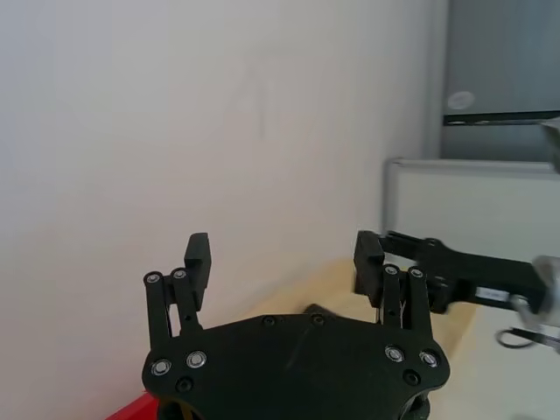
how about the point at (233, 263), is it farther than 30 centimetres from the camera
A. No B. Yes

B. Yes

Depth reading at the point at (448, 151)?
A. 218.5 centimetres B. 110.0 centimetres

B. 110.0 centimetres

Please report the distance between the lens and the point at (156, 188).
A. 42.0 centimetres B. 88.0 centimetres

A. 42.0 centimetres

